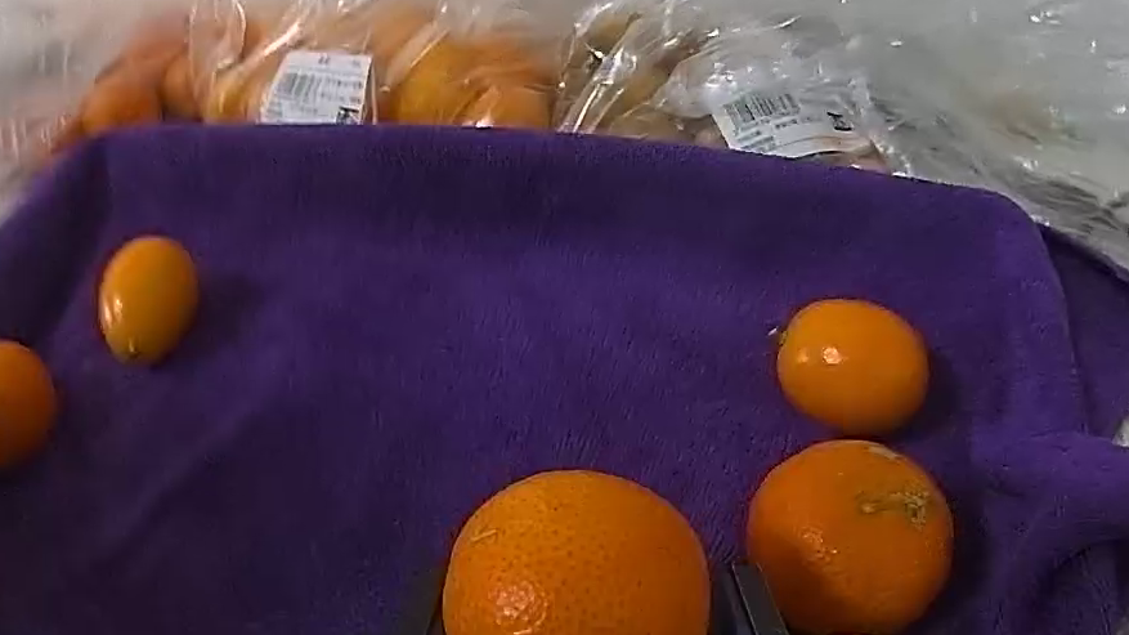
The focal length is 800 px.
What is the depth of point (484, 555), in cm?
10.0
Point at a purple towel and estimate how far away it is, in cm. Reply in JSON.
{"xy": [435, 317], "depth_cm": 22.1}
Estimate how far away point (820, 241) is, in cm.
21.0
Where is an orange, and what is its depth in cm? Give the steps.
Pixel: (578, 585)
Opposite edges: (443, 617), (707, 617)
Span in the image = 707 - 443 = 264 px
Actual span ~ 3.4 cm
Depth = focal length * actual span / span in the image = 800 * 3.4 / 264 = 10.3 cm
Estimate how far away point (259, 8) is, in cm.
30.2
